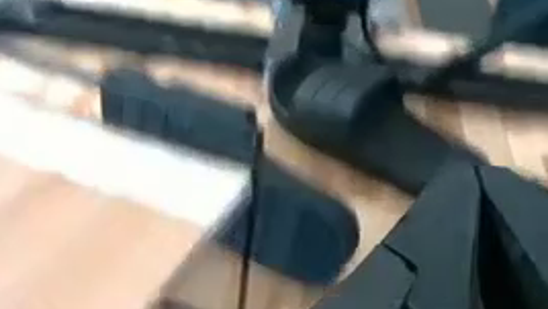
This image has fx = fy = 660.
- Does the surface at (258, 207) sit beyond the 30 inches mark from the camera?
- No.
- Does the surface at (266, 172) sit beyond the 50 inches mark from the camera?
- No.
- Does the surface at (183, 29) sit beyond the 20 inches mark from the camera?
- Yes.
